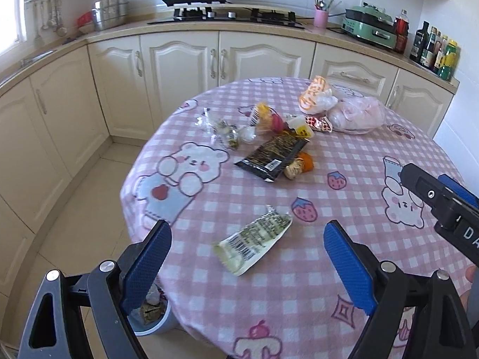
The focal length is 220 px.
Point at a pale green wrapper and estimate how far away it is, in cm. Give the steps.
Location: (254, 241)
Endpoints: (246, 225), (266, 253)
Size in the image = sqrt((266 - 246)**2 + (253 - 225)**2) = 34 px
Real size ~ 3.1 cm
Depth = focal length * real size / size in the image = 220 * 3.1 / 34 = 20.1 cm
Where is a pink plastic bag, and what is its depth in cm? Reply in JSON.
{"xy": [356, 114], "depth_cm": 31.6}
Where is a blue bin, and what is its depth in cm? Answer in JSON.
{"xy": [160, 324], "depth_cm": 44.1}
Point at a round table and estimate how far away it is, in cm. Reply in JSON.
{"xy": [317, 287], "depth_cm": 15.7}
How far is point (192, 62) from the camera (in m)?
0.909
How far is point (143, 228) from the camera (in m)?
0.192
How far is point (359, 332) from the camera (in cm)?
12.1
